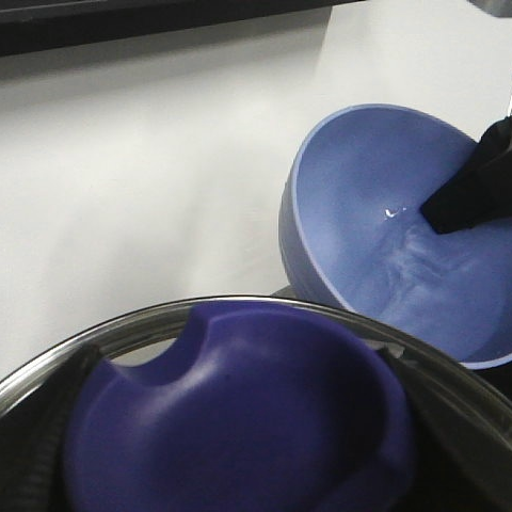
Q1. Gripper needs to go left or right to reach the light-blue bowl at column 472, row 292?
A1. right

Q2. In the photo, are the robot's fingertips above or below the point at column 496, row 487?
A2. above

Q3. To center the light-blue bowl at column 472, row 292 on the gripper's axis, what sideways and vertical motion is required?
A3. right: 143 mm / down: 71 mm

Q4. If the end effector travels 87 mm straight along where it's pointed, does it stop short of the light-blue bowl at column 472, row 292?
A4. yes

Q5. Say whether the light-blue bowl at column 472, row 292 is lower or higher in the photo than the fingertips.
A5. higher

